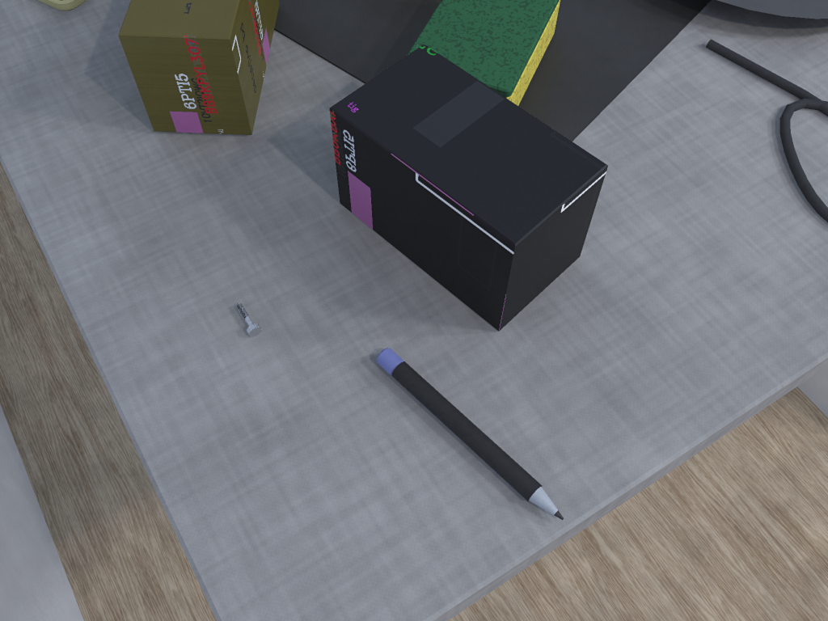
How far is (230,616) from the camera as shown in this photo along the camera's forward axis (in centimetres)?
34.1

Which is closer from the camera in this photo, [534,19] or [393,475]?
[393,475]

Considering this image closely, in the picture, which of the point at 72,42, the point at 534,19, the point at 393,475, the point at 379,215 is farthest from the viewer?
the point at 72,42

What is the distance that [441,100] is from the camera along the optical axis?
15.79 inches

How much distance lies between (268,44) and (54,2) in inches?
6.18

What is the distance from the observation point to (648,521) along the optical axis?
3.634ft

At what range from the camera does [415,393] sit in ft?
1.278

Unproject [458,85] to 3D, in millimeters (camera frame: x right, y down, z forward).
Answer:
(23, -115, 407)

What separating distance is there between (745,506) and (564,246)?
0.868 m

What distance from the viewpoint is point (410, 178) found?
0.383 metres

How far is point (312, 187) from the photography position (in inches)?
18.45

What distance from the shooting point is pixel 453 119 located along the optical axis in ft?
1.293

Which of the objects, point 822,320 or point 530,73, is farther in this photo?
point 530,73

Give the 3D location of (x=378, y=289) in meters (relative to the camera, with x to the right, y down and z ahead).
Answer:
(-0.019, -0.011, 0.430)

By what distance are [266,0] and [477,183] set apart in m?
0.234

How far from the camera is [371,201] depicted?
0.430 metres

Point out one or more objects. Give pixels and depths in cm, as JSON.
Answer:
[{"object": "box", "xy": [464, 182], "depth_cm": 37.2}, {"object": "pen", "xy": [466, 431], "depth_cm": 37.6}]

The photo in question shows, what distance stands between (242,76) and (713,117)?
291mm
